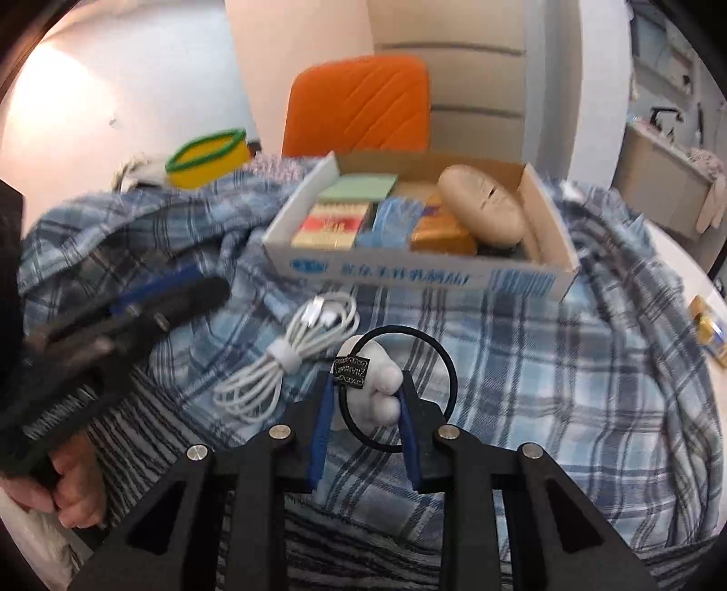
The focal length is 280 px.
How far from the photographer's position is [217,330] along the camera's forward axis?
206 millimetres

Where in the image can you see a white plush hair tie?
(384,396)

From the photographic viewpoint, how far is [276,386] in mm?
157

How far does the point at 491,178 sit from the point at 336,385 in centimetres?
29.4

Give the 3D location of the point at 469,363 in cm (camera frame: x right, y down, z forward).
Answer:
(6.5, 3.5, 16.0)

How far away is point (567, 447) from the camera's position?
4.48 inches

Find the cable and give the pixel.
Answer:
(282, 359)

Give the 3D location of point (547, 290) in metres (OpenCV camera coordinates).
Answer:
(0.130, -0.011, 0.166)

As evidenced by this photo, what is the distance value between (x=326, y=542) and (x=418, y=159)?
35.6 centimetres

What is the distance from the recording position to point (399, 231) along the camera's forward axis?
0.694 ft

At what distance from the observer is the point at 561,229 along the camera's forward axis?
0.176m

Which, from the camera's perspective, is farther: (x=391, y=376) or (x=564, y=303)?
(x=564, y=303)

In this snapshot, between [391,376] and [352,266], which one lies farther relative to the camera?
[352,266]

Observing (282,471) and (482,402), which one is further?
(482,402)

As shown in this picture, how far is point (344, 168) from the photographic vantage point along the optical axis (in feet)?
1.052

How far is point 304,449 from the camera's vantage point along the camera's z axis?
7.5 cm

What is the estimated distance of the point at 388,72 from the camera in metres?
0.349

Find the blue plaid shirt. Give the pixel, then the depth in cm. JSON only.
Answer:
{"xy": [568, 387], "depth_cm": 13.8}

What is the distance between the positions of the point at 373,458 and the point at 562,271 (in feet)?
0.545

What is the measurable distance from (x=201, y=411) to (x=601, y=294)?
312mm
